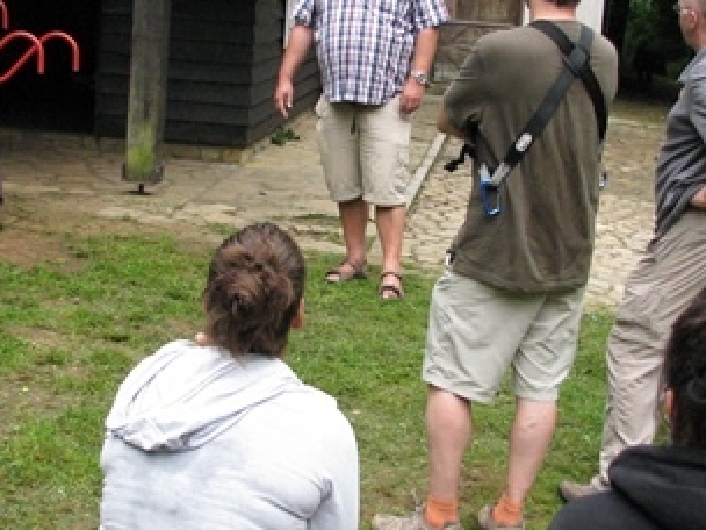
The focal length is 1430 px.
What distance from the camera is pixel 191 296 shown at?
6.80 meters

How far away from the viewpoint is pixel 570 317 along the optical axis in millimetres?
4306

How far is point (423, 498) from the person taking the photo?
4778 mm

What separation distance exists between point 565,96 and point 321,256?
3885mm

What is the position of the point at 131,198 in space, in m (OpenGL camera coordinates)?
(-1.39, 0.42, -9.04)

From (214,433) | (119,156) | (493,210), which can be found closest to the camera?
(214,433)

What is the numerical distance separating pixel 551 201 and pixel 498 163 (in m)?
0.19

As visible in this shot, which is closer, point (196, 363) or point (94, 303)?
point (196, 363)

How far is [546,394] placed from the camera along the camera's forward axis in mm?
4300

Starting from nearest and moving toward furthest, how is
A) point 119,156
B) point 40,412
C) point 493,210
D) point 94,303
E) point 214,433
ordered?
1. point 214,433
2. point 493,210
3. point 40,412
4. point 94,303
5. point 119,156

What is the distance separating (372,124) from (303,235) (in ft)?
5.14

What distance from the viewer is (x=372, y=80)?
6.90 meters

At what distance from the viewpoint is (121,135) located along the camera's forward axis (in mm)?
11336

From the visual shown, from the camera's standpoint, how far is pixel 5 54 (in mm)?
12764

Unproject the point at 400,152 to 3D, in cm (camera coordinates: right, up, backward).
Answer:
(24, 56, -710)

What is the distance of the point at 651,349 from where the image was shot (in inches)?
179

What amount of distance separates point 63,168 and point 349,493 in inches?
301

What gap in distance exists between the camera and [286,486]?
2591 mm

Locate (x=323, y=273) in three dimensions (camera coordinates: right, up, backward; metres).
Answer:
(-0.15, -0.04, -7.47)

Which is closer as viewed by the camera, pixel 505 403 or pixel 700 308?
pixel 700 308

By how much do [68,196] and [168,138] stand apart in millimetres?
2150

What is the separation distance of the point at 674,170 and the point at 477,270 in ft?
2.53

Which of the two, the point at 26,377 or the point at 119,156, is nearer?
the point at 26,377
